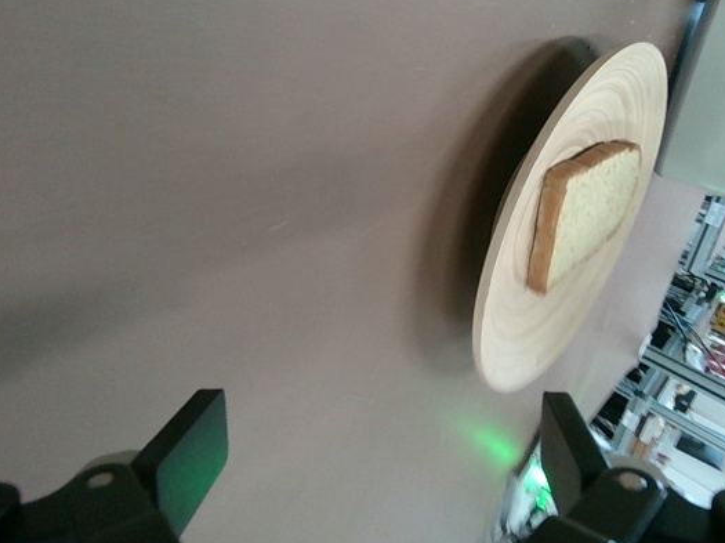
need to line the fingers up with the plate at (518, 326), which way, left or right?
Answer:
Right.
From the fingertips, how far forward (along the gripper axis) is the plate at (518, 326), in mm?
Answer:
Approximately 279 mm.
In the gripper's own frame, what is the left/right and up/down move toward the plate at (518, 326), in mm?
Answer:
Right: 94 mm, then down: 51 mm.
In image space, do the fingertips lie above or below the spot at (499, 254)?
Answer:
Below.
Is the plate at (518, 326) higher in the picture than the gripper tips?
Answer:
Yes.
